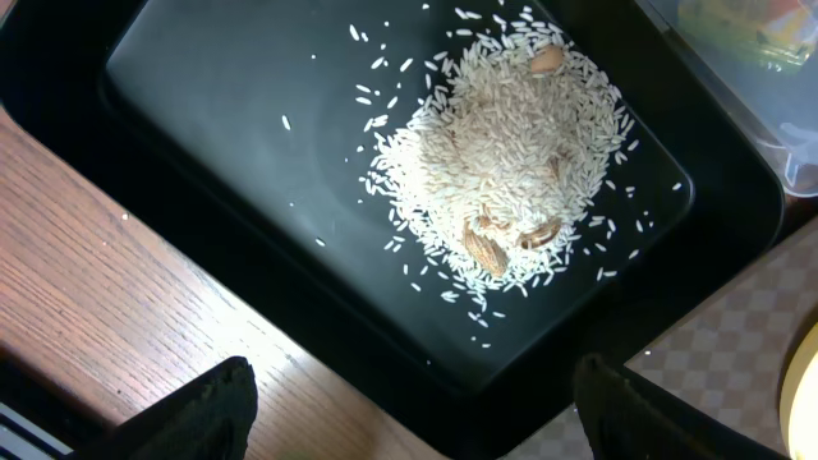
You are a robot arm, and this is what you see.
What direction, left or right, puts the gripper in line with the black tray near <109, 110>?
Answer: left
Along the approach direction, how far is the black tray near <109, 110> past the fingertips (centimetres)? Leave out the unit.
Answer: 12.5
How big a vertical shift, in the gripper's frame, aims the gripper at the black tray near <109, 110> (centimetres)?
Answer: up by 3.8
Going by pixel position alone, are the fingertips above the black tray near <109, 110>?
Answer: no
